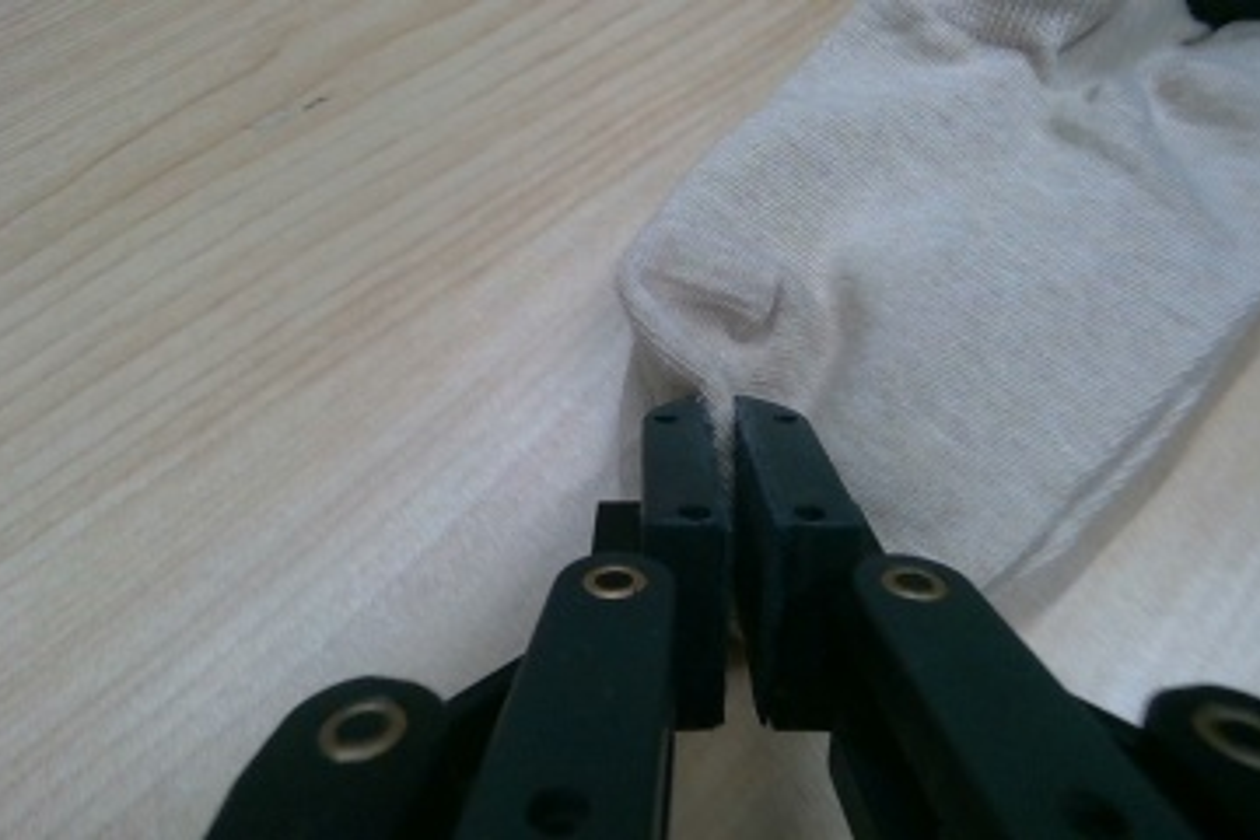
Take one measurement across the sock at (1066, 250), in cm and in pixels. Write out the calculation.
Real size ≈ 9.1 cm
Edge pixels: (784, 84), (1233, 349)
Size in the image = √((1233 − 784)² + (349 − 84)²) = 521 px
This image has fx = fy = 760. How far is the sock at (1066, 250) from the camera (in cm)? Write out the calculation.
Distance = focal length × real size / size in the image = 760 × 9.1 / 521 = 13.3 cm
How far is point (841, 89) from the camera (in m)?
0.153
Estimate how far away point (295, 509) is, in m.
0.120
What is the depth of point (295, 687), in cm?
10.8
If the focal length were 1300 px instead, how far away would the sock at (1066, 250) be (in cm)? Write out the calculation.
Distance = focal length × real size / size in the image = 1300 × 9.1 / 521 = 22.7 cm
